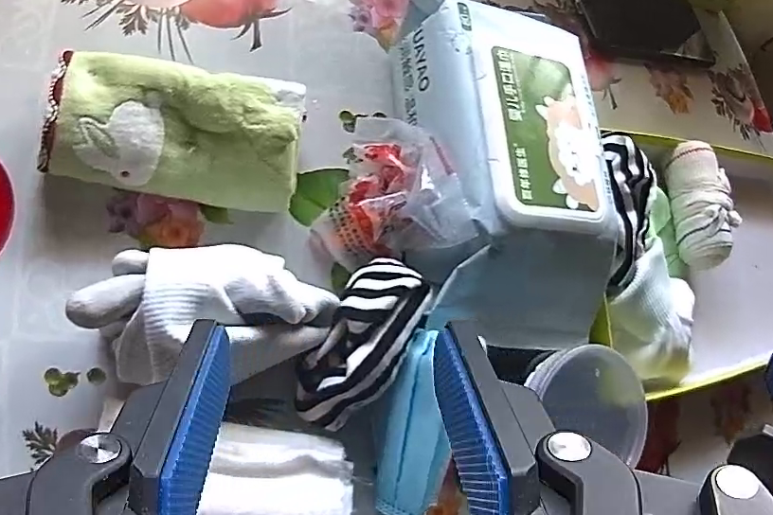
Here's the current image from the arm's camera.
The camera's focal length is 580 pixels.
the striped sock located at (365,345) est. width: 30 millimeters.
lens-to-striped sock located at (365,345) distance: 219 millimeters.
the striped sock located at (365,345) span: 77 millimeters.
